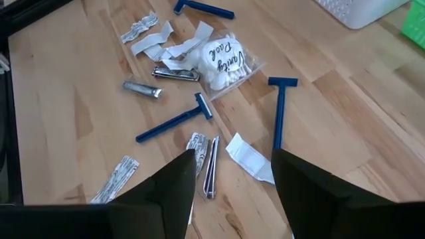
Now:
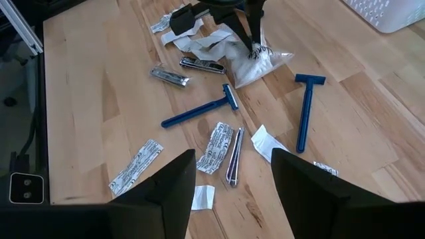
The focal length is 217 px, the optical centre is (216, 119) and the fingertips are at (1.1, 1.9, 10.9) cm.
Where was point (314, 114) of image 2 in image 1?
[288, 117]
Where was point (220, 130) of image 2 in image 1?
[195, 141]
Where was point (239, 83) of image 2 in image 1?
[213, 90]
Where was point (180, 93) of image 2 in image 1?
[154, 105]
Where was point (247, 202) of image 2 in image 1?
[226, 214]
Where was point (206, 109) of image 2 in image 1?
[181, 120]
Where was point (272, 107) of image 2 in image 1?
[247, 113]
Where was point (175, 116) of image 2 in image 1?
[150, 130]
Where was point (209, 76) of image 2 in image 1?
[182, 85]
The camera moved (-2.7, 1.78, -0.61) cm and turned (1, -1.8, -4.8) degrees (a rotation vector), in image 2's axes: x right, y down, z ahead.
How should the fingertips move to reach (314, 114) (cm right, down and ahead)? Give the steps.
Match in image 1: (288, 117)
Lens distortion: small
Corrected for the turn = (288, 117) rotated by (-1, 1.8, 4.8) degrees = (295, 127)
Shift in x = 295 - 314 = -19 px
Pixels from centre = 295 - 216 = 79 px
Depth = (focal length · move right - pixels from centre · move ahead) / shift = (217 · (-2.7) - 79 · (-0.61)) / (-19) = (-585.9 - (-48.19)) / (-19) = -537.71 / (-19) = 28.3 cm
Right of the camera = (x - centre x) · depth / focal length = (314 - 216) · 28.3 / 217 = 12.8 cm
Down from the camera = (y - centre y) · depth / focal length = (114 - 119) · 28.3 / 217 = -0.7 cm
From the fingertips = (right, down, depth) - fingertips = (12.8, -0.7, 28.3) - (1.1, 1.9, 10.9) = (11.7, -2.6, 17.4) cm
Would the fingertips close on that exact spot? no
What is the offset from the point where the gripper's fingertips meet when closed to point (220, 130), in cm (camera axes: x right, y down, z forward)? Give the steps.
Match in image 1: (195, 141)
Lens distortion: small
Corrected for the turn = (195, 141) rotated by (-1, 1.8, 4.8) degrees = (200, 143)
Shift in x = 200 - 220 = -20 px
Pixels from centre = 200 - 216 = -16 px
Depth = (focal length · move right - pixels from centre · move ahead) / shift = (217 · (-2.7) - (-16) · (-0.61)) / (-20) = (-585.9 - 9.76) / (-20) = -595.66 / (-20) = 29.8 cm
Right of the camera = (x - centre x) · depth / focal length = (220 - 216) · 29.8 / 217 = 0.5 cm
Down from the camera = (y - centre y) · depth / focal length = (130 - 119) · 29.8 / 217 = 1.5 cm
From the fingertips = (right, down, depth) - fingertips = (0.5, 1.5, 29.8) - (1.1, 1.9, 10.9) = (-0.6, -0.4, 18.9) cm
Would the fingertips close on that exact spot? no
